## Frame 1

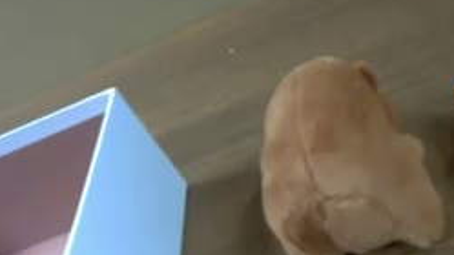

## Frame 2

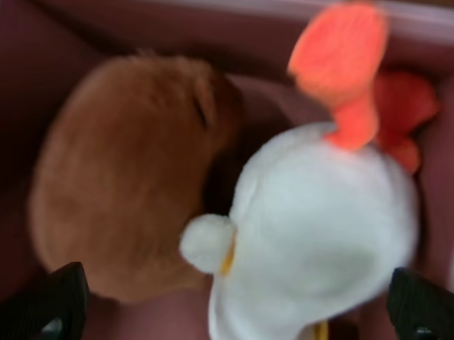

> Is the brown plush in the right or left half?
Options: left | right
left
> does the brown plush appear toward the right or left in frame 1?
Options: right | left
right
